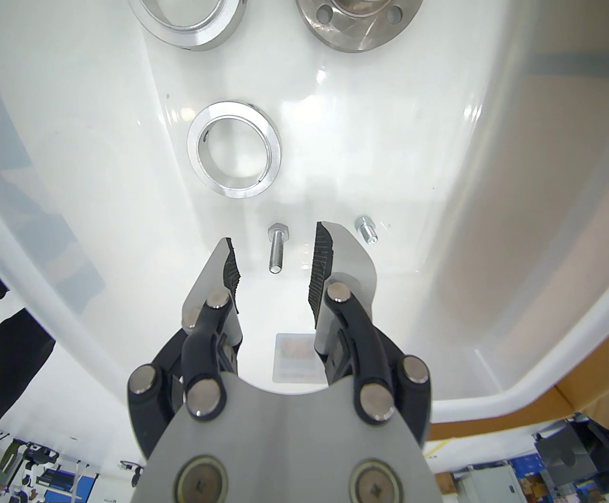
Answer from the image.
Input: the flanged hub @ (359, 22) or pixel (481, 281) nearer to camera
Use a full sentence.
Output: Between the flanged hub @ (359, 22) and pixel (481, 281), the one that comes first in depth is the flanged hub @ (359, 22).
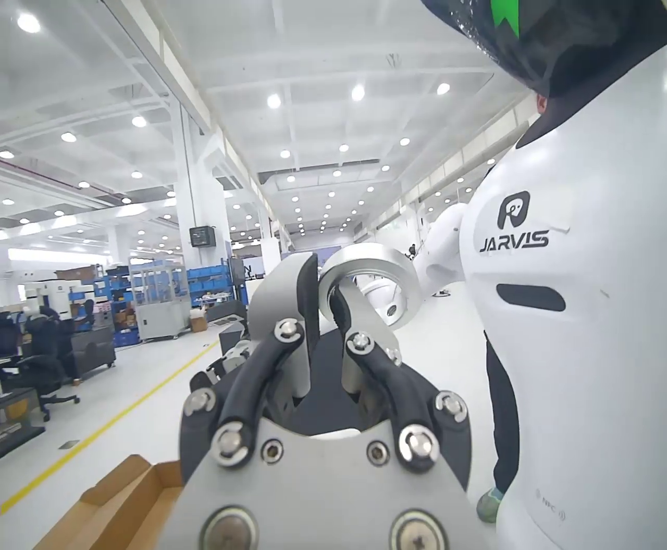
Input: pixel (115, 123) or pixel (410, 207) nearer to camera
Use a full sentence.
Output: Between pixel (115, 123) and pixel (410, 207), the one that comes first in depth is pixel (115, 123).
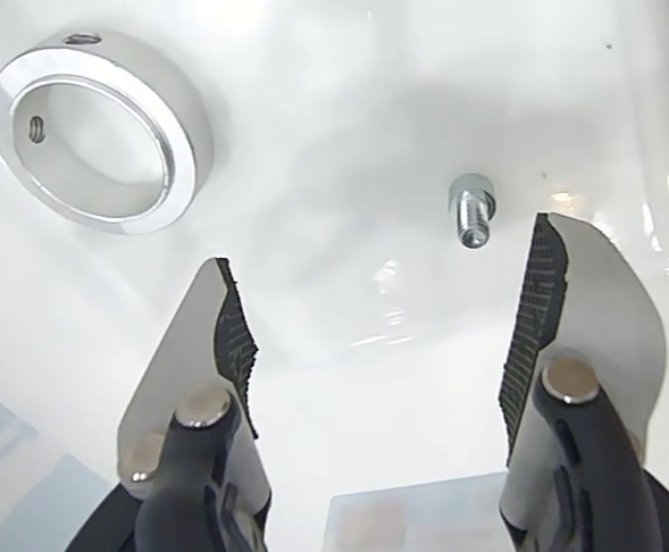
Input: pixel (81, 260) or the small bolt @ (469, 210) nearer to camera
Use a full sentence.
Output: Between pixel (81, 260) and the small bolt @ (469, 210), the one that comes first in depth is the small bolt @ (469, 210).
